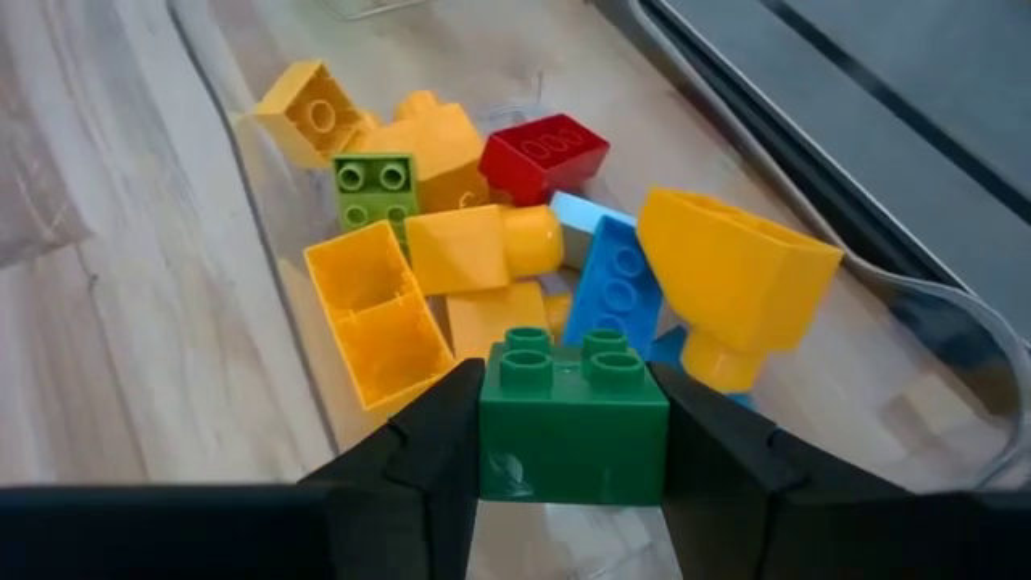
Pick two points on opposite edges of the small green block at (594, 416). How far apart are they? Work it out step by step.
Physical size ≈ 3.1 cm
Endpoints: (478, 412), (667, 420)
Apparent size = √((667 - 478)² + (420 - 412)²) = 189 px
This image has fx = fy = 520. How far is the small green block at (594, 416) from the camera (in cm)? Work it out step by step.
Depth = focal length · physical size / apparent size = 520 · 3.1 / 189 = 8.5 cm
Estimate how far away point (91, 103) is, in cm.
28.8
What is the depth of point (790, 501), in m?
0.056
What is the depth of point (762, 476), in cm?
6.2
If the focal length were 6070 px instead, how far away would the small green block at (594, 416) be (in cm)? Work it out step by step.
Depth = focal length · physical size / apparent size = 6070 · 3.1 / 189 = 99.6 cm
